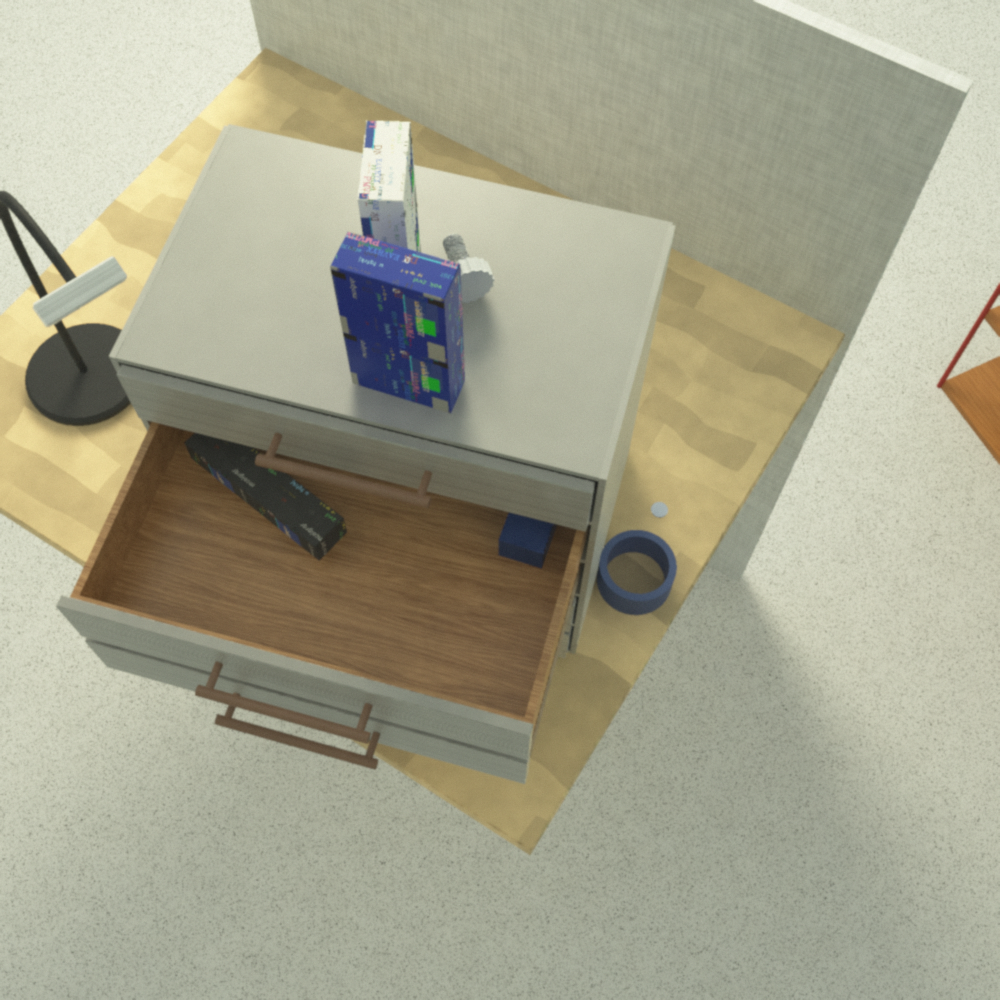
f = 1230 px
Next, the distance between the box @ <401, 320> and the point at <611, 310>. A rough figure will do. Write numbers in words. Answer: twenty-five centimetres
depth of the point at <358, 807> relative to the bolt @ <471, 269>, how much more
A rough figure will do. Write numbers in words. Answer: one hundred sixteen centimetres
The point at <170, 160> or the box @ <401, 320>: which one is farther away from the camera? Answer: the point at <170, 160>
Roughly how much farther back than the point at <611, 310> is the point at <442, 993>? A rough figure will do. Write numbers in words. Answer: ninety-eight centimetres
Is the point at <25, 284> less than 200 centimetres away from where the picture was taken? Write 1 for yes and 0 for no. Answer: 0
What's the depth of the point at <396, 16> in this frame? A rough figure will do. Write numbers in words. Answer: one hundred seventy centimetres
